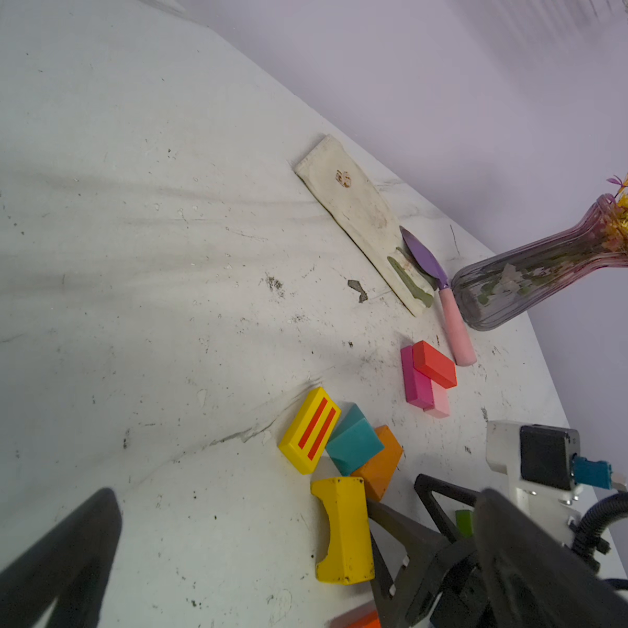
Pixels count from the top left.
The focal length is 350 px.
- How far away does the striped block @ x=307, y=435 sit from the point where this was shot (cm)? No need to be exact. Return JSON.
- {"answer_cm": 26}
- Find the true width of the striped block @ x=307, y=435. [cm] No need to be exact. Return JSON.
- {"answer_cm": 3}
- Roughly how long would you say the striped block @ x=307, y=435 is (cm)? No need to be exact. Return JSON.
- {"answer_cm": 6}
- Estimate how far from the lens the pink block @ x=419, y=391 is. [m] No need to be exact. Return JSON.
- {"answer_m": 0.38}
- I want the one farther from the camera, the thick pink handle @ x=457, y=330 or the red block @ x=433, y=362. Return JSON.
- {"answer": "thick pink handle"}
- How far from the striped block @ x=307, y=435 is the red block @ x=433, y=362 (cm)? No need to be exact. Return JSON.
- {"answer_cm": 19}
